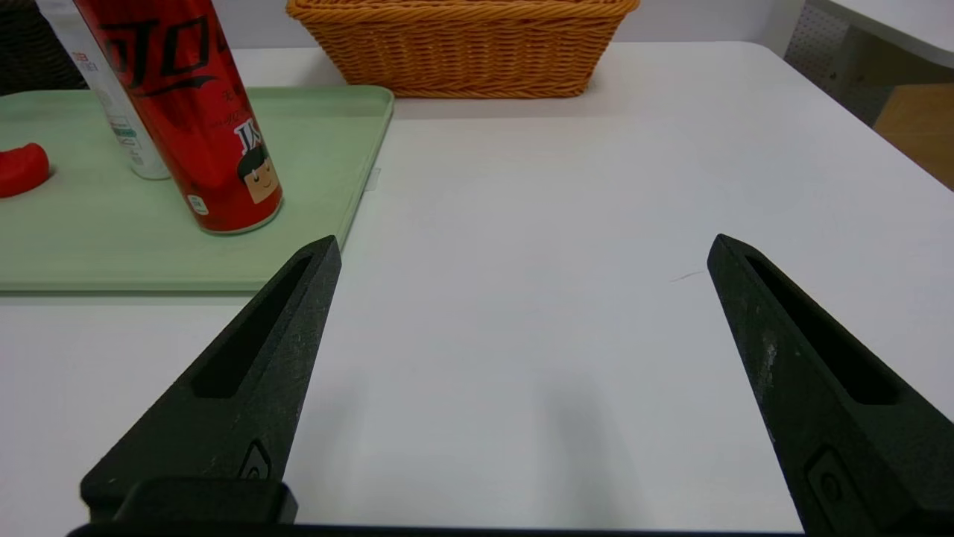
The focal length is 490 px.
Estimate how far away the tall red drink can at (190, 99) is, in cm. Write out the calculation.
Actual size ≈ 5.5 cm
Edge pixels: (144, 125), (238, 73)
Apparent size = √((238 − 144)² + (125 − 73)²) = 107 px
Depth = focal length × actual size ÷ apparent size = 490 × 5.5 ÷ 107 = 25.2 cm
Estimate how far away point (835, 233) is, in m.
0.294
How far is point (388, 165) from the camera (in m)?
0.366
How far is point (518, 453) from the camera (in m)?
0.194
